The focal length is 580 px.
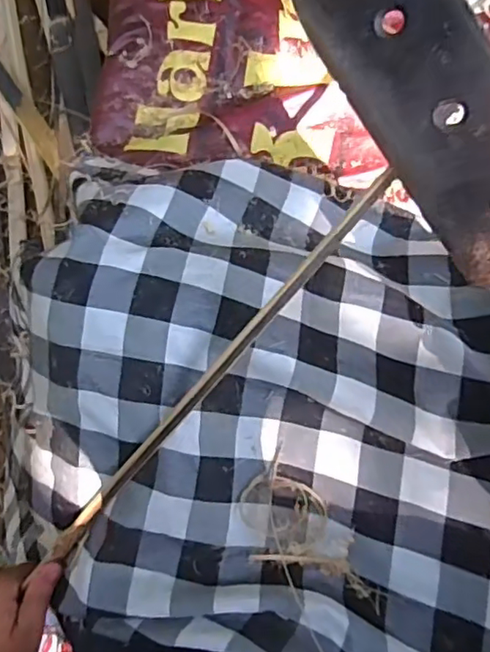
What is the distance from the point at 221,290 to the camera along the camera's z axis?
1.305 feet

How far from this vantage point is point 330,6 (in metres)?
0.288

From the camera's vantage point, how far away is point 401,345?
16.73 inches

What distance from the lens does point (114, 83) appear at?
0.607 m

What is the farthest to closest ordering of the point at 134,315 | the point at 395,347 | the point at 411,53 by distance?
1. the point at 395,347
2. the point at 134,315
3. the point at 411,53

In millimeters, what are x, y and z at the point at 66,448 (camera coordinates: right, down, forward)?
(-128, 87, 409)

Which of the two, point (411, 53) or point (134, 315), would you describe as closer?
point (411, 53)

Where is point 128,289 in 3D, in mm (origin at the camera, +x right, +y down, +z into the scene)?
(-79, -25, 385)

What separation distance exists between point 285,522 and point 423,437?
111 millimetres

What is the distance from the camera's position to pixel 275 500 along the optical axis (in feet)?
1.380

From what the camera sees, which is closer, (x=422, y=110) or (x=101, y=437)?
(x=422, y=110)

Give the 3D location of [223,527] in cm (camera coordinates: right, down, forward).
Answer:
(-1.6, 13.8, 41.0)

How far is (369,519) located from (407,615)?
6.4 centimetres

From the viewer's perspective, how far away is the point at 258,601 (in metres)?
0.394

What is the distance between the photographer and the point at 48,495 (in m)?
0.432

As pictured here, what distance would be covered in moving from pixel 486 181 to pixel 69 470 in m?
0.324

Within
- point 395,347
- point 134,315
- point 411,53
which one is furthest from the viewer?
point 395,347

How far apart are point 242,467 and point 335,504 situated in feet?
0.225

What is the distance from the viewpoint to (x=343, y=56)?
0.298 meters

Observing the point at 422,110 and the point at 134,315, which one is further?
the point at 134,315

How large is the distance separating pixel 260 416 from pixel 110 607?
0.163 m

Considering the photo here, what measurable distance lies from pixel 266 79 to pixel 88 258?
31.8 cm

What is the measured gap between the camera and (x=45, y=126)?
2.819 feet
